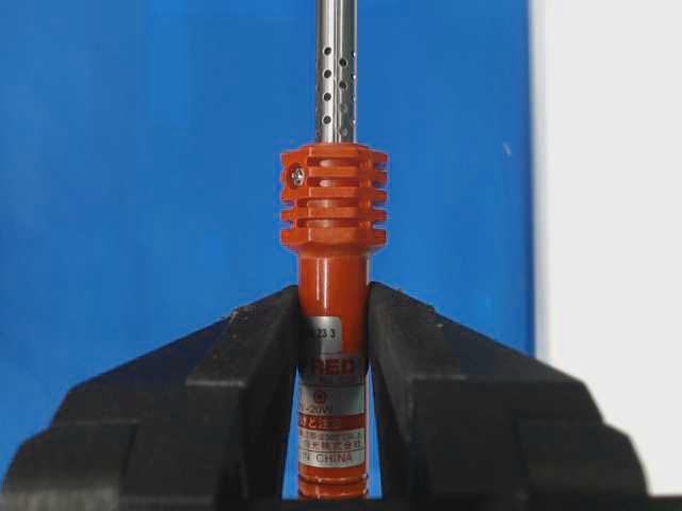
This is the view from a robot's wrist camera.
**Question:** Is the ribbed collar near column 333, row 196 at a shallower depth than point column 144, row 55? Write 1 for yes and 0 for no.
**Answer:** 1

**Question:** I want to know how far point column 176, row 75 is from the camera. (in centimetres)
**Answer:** 32.0 cm, roughly.

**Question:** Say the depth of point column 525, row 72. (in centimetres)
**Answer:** That's 34.7 cm.

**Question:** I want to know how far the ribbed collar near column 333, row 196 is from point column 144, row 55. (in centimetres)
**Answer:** Straight line: 20.7 cm.

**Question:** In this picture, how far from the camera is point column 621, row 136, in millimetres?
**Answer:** 355 mm.

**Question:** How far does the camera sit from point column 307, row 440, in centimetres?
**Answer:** Looks like 15.3 cm.

